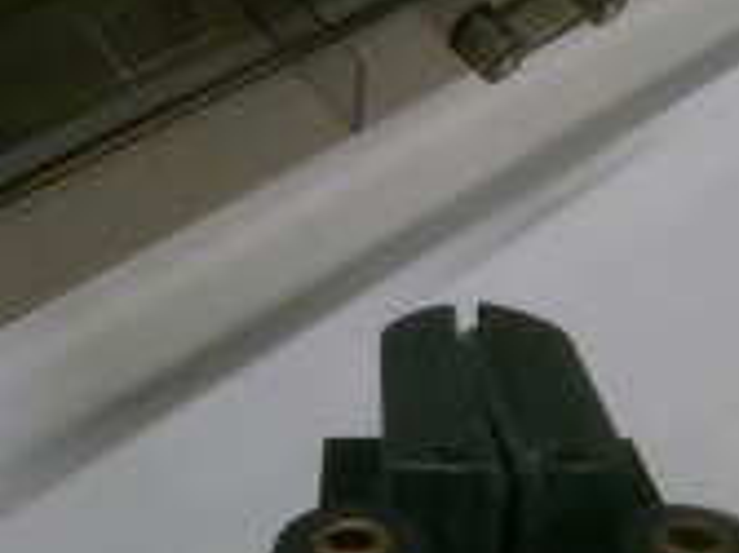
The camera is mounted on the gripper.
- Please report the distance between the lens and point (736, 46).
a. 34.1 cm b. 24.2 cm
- b.
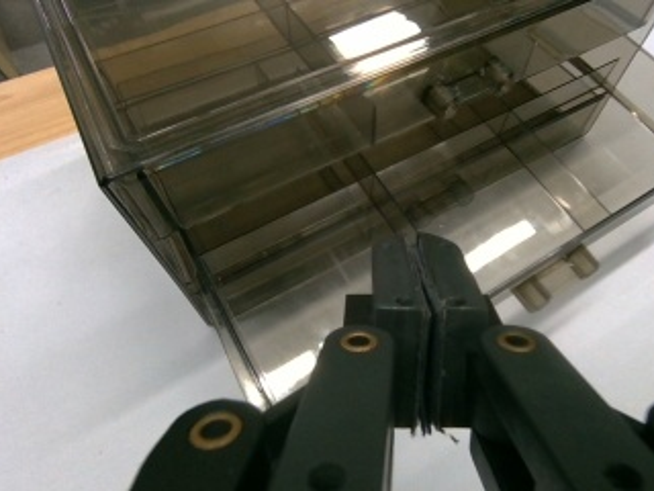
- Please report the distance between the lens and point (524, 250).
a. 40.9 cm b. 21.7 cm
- b.
